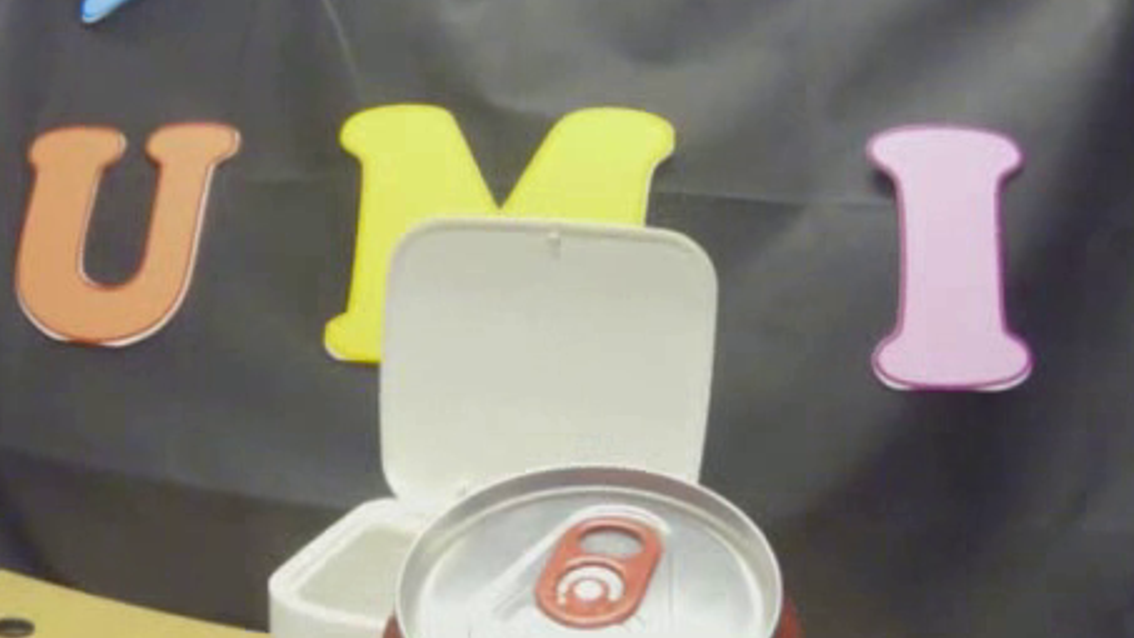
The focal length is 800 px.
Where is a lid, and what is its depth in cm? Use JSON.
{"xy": [544, 311], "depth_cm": 45.4}
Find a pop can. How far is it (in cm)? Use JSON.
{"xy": [589, 636], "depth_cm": 10.5}
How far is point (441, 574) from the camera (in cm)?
11.3
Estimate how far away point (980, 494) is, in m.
0.76
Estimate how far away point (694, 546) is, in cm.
11.7
